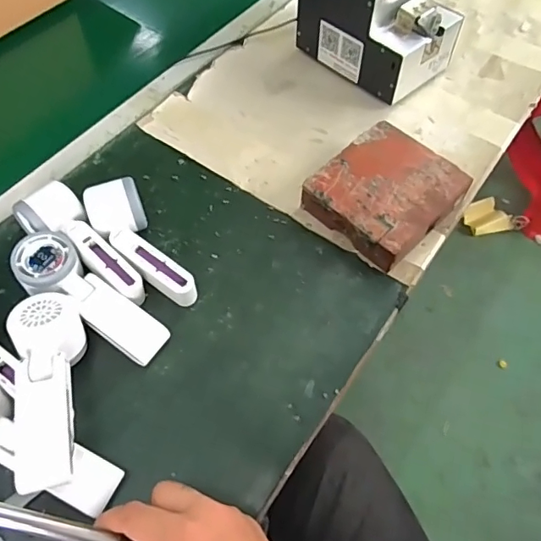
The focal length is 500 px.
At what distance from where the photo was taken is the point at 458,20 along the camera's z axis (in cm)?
62.5

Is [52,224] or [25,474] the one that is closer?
[25,474]

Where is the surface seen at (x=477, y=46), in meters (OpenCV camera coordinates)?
(0.307, -0.331, 0.730)

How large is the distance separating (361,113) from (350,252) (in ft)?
0.718

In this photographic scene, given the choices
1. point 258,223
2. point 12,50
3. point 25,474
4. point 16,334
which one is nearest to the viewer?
point 25,474

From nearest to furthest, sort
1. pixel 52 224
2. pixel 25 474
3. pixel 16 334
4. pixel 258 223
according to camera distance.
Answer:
pixel 25 474
pixel 16 334
pixel 52 224
pixel 258 223

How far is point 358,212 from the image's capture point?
0.522 metres

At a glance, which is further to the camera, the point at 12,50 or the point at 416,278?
the point at 12,50

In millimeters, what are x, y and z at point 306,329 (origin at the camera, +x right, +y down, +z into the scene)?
(36, 58, 494)

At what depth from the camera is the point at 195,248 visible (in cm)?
54.8

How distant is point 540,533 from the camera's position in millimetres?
1068

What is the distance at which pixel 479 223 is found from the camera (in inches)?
56.78

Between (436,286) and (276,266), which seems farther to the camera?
(436,286)

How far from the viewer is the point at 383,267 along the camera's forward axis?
1.705 ft

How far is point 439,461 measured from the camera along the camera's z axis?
1155 mm

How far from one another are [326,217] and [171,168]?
207 millimetres

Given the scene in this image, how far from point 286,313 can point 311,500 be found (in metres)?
0.183

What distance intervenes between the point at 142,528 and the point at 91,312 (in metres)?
0.206

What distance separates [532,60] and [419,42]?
0.713ft

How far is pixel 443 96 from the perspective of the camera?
67.2 cm

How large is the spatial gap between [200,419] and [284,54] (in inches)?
20.80

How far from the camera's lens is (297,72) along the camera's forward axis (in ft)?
2.296

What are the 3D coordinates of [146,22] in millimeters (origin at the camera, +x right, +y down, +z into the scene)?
(-422, -848, 1656)
